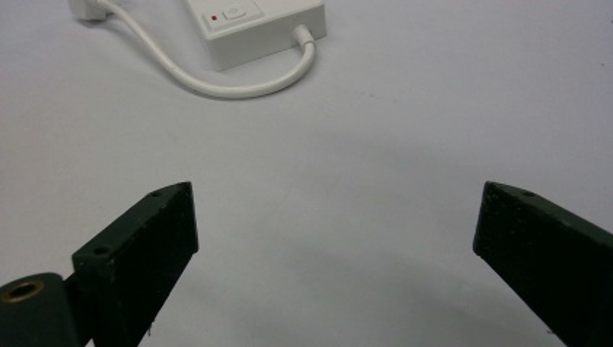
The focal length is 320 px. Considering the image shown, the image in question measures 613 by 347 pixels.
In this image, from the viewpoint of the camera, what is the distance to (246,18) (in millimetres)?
209

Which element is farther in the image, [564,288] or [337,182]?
[337,182]

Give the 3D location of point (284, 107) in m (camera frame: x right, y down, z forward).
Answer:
(-0.013, -0.039, 0.189)

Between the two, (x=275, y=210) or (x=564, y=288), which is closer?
(x=564, y=288)

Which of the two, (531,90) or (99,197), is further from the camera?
(531,90)

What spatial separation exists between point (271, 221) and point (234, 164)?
41 millimetres

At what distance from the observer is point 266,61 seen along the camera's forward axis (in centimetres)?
22.1

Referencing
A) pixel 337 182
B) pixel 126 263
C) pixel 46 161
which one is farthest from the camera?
pixel 46 161

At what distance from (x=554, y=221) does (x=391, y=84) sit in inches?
5.56

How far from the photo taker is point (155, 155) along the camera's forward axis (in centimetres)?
17.5

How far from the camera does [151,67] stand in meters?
0.229

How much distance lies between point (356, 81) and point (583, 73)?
0.438 feet

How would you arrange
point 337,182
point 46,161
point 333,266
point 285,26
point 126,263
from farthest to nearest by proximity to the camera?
point 285,26, point 46,161, point 337,182, point 333,266, point 126,263

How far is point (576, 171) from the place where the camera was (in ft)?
0.476

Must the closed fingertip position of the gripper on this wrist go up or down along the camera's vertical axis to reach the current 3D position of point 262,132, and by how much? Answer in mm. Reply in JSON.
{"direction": "up", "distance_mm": 30}

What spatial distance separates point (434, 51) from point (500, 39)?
0.156 ft

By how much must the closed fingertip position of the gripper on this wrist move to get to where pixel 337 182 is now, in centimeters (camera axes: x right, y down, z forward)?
(0.6, -0.2, 4.1)

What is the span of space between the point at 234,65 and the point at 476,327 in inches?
7.96

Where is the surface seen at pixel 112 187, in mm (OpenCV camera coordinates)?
(-101, 7, 163)

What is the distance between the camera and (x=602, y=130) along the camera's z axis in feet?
0.519

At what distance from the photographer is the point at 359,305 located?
4.65 inches

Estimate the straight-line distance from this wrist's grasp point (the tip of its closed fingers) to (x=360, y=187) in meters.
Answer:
0.042

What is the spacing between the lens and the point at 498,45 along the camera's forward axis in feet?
0.689

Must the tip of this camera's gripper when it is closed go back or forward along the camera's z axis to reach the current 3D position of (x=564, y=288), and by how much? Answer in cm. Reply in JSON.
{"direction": "back", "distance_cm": 4.4}

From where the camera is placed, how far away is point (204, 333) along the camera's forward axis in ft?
0.382

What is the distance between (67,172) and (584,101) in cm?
28.8

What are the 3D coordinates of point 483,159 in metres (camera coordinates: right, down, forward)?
(0.087, -0.007, 0.154)
